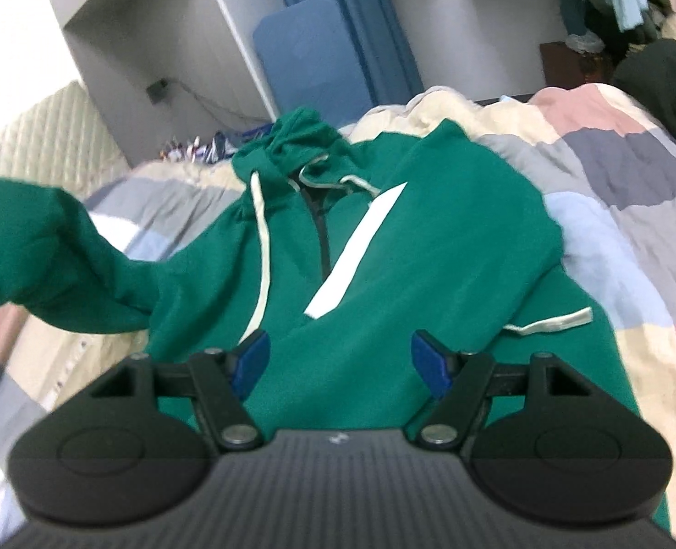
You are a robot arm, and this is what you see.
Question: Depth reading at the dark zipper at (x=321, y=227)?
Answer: In camera coordinates, the dark zipper at (x=321, y=227) has a depth of 0.435 m.

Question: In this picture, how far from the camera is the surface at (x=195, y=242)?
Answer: From the lens, the surface at (x=195, y=242) is about 0.478 m away.

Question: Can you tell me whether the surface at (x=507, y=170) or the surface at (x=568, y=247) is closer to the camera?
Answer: Between the surface at (x=507, y=170) and the surface at (x=568, y=247), the one more in the foreground is the surface at (x=568, y=247).

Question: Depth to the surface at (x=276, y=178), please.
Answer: Seen from the camera, the surface at (x=276, y=178) lies at a depth of 0.454 m.

